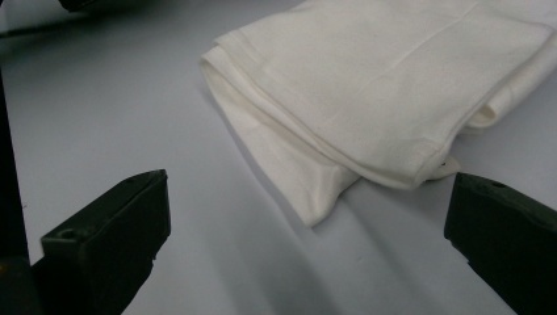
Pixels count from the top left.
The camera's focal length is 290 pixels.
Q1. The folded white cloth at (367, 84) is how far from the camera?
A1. 142 mm.

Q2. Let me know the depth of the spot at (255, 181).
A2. 152 mm.

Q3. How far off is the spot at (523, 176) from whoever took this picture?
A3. 131 mm.

